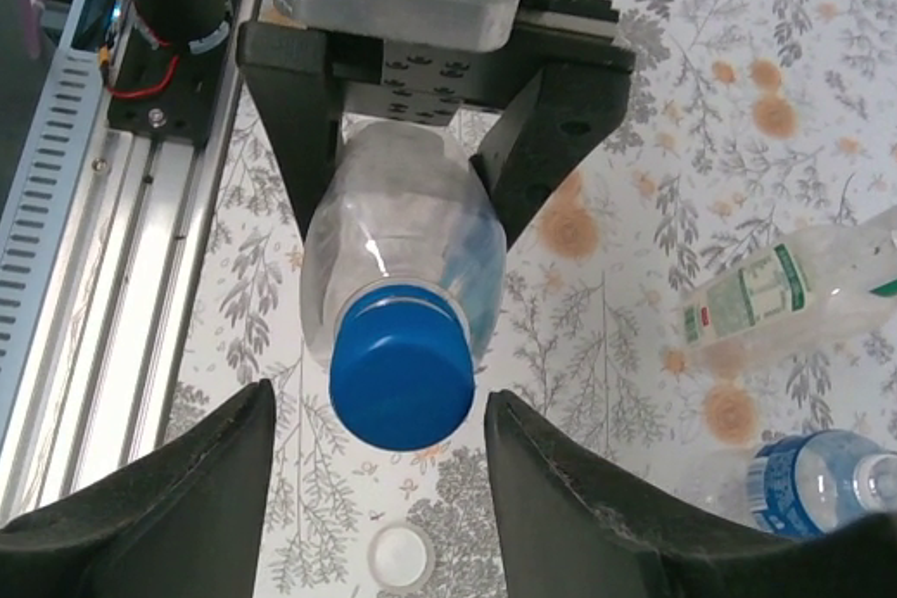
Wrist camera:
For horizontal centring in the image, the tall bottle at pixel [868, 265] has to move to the left.
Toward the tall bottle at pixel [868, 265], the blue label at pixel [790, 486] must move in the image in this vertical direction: up.
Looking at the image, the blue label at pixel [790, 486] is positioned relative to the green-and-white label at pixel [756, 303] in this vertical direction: down.
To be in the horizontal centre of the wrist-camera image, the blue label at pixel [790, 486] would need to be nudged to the left.
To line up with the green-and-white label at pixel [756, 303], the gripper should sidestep right.
